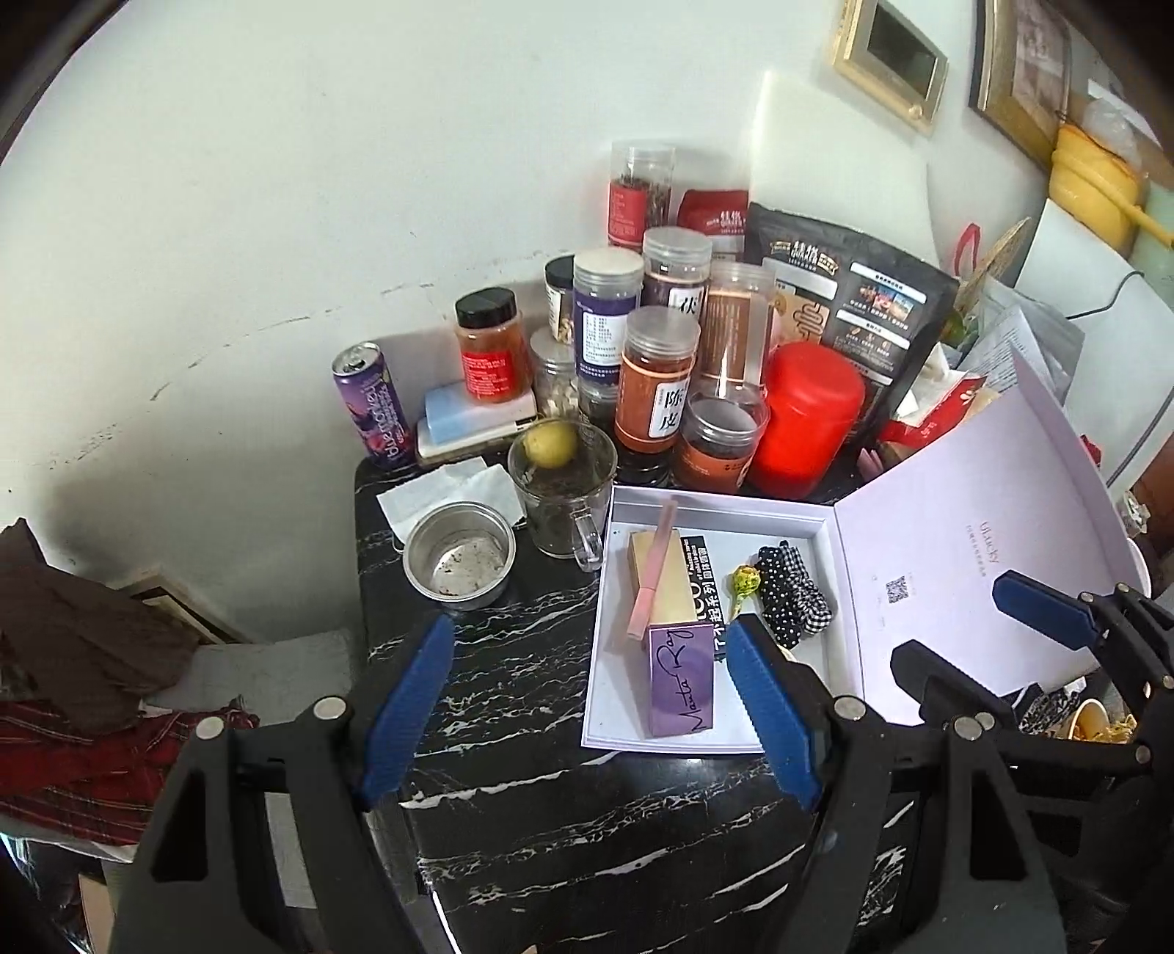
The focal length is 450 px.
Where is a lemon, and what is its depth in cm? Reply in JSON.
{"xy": [547, 442], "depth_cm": 44.8}
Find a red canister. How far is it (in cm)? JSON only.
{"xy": [806, 420], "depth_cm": 37.9}
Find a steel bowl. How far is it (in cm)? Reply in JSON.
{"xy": [459, 556], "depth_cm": 42.5}
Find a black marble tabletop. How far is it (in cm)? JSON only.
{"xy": [529, 808], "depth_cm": 29.1}
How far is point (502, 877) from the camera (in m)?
0.253
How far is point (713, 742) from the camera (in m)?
0.321
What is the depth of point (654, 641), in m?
0.324
